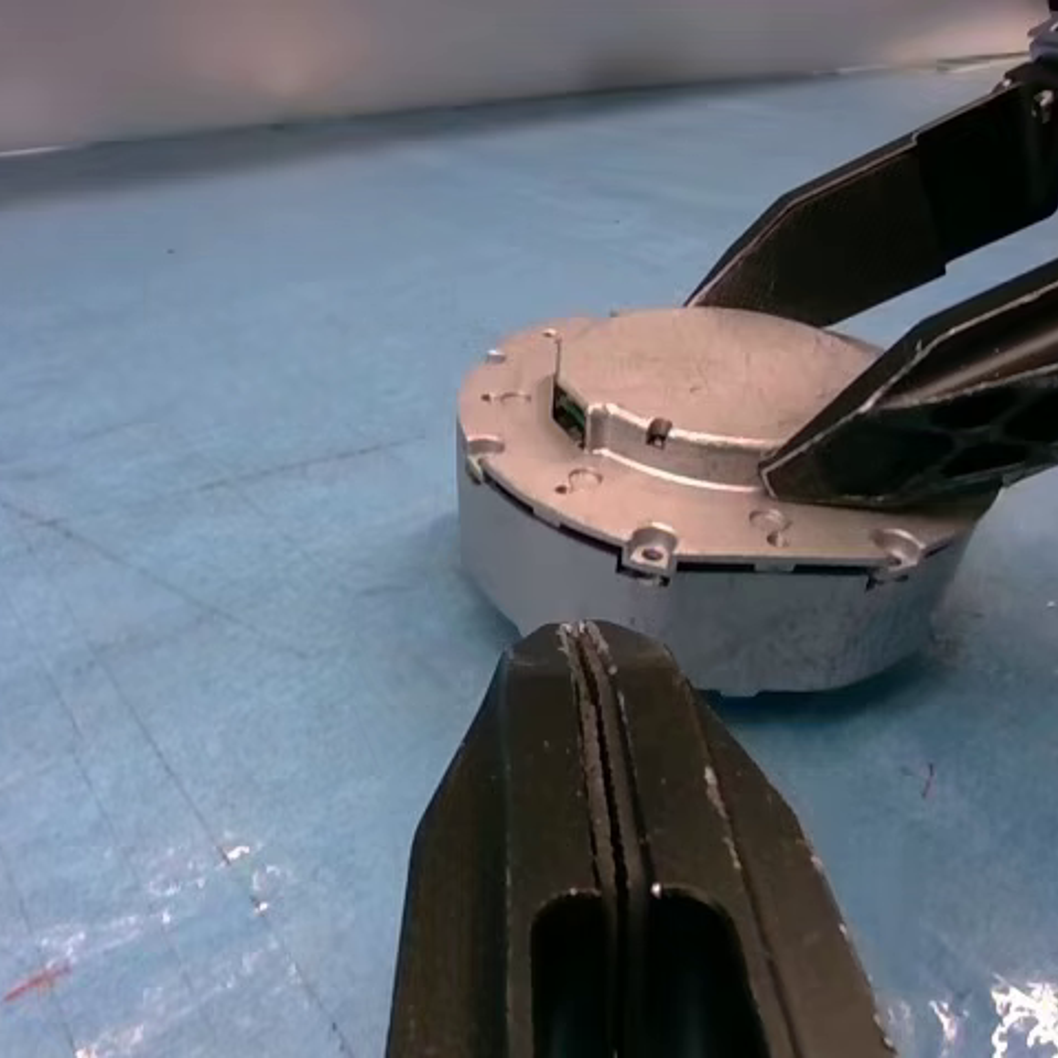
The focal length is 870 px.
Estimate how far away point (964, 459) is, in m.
0.118
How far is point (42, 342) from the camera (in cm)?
26.9
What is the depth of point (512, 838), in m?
0.064
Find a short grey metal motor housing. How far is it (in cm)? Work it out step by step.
Position in the image: (616, 435)
Edge pixels: (460, 416), (955, 567)
Span in the image = √((955 - 460)² + (567 - 416)²) = 518 px
Physical span ≈ 8.2 cm
Depth = focal length × physical span / span in the image = 870 × 8.2 / 518 = 13.8 cm
